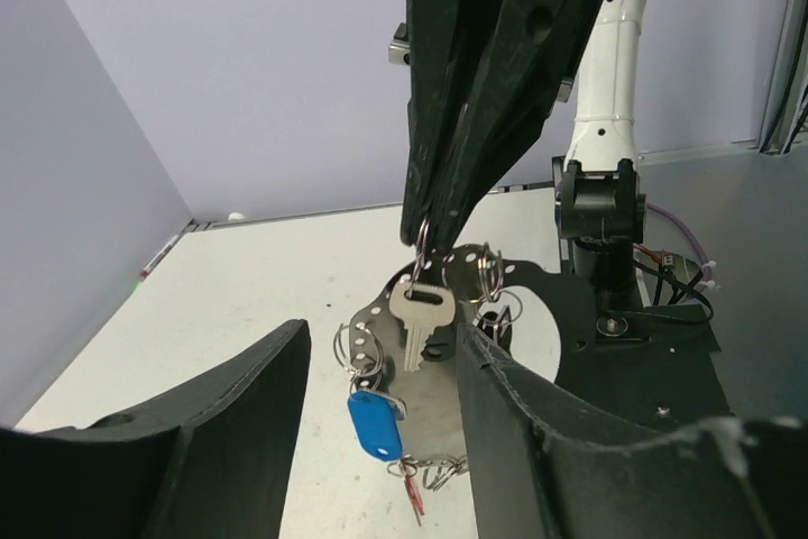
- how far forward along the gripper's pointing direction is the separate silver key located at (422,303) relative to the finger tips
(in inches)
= 1
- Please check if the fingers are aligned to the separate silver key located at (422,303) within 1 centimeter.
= no
